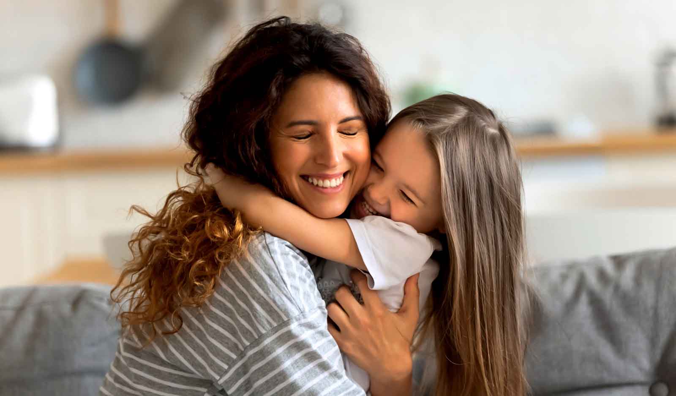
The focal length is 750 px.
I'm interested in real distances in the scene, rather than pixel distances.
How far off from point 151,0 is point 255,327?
3400 mm

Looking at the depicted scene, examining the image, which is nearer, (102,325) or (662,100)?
(102,325)

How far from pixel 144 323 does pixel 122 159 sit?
8.23 ft

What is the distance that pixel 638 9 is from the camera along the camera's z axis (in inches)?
158

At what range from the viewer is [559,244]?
5.88 ft

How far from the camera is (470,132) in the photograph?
133 centimetres

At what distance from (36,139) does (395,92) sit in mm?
1898

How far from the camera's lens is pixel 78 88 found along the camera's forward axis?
4.17 meters

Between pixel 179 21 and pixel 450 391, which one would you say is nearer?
pixel 450 391

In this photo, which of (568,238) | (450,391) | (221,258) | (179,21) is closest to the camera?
(221,258)

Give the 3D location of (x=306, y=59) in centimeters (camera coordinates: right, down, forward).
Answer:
(-5, -23, 125)

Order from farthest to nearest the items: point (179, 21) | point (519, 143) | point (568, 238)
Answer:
point (179, 21) → point (519, 143) → point (568, 238)

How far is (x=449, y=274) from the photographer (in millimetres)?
1388

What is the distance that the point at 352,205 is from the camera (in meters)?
1.46

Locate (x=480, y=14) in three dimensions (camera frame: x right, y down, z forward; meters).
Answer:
(0.78, -1.00, 4.07)

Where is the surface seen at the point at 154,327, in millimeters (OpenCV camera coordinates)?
(-295, 208, 1197)

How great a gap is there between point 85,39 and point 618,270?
11.5ft

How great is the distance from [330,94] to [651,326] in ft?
2.44

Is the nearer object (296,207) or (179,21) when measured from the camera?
(296,207)

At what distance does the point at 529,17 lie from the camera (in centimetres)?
406

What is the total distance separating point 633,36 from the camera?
13.3 feet

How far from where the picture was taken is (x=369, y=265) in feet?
4.18

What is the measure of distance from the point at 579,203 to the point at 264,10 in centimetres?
224
